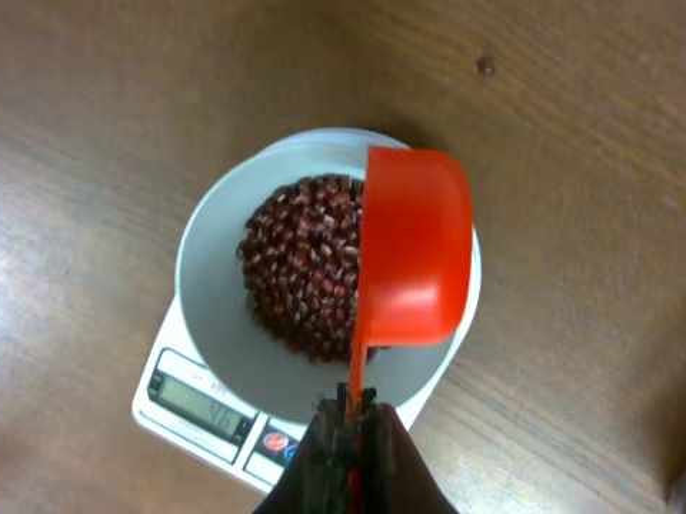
1. How far does the camera sit from the point at <515, 154>? Give it in inches. Reply in plain English.
It's 9.9 inches away.
2. In this photo, does the bowl at <209, 286> lie less than 4 inches from the point the shot was taken from?
no
3. What's the range from the camera to the point at <100, 419>? Give it in inches. Reply in plain English.
Looks like 12.5 inches.
